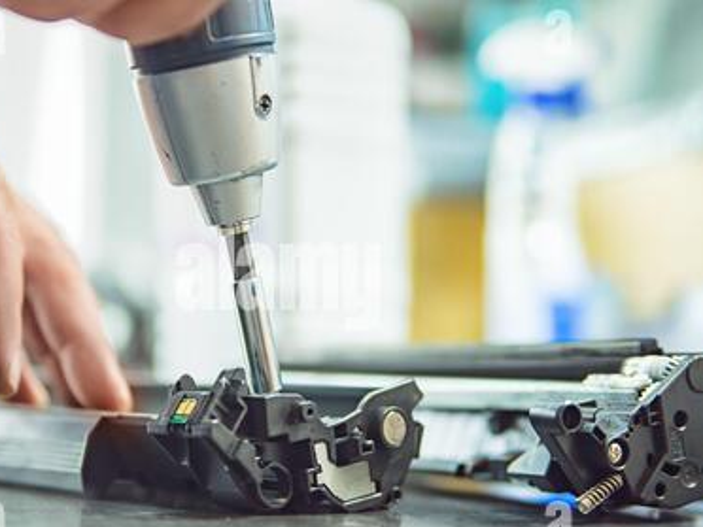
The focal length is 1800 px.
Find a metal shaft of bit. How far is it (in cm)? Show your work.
Location: (252, 314)
Edges: (237, 225), (269, 391)
Apparent size = sqrt((269 - 237)^2 + (391 - 225)^2) = 169 px
True size: about 5.5 cm
Distance from the camera = focal length * true size / apparent size = 1800 * 5.5 / 169 = 58.6 cm
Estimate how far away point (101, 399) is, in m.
0.719
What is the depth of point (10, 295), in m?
0.669
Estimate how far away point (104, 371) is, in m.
0.719
